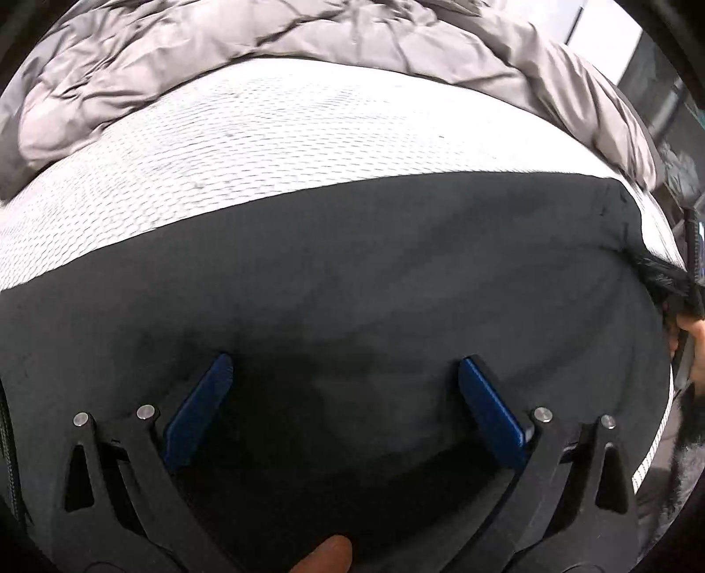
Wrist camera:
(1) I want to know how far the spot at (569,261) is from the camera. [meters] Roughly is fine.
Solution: 0.16 m
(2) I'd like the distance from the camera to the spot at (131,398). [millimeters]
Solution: 86 mm
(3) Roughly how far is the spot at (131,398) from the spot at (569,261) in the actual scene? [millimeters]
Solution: 286 mm
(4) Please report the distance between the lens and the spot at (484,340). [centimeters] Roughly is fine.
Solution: 12 cm
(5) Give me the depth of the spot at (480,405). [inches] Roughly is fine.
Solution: 3 in
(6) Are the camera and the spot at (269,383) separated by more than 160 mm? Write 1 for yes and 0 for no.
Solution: 0
